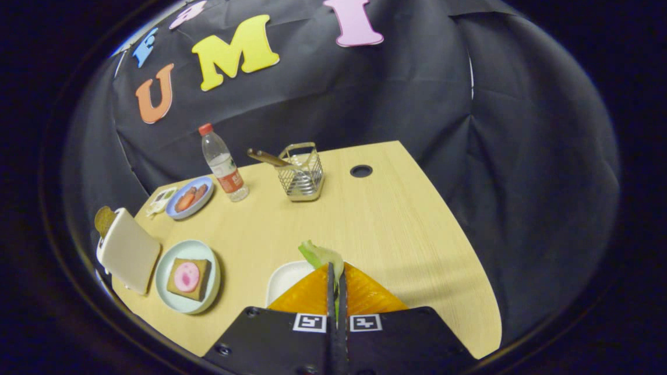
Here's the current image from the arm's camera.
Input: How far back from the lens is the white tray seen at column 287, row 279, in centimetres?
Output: 24.3
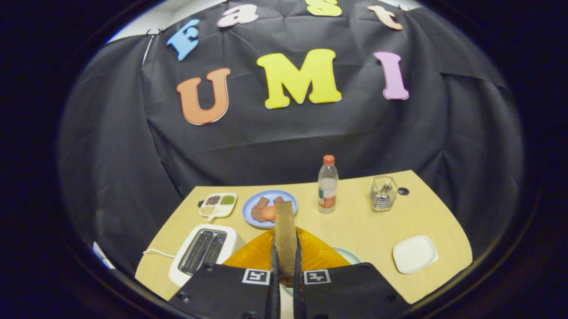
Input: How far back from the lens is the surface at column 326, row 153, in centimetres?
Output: 77.5
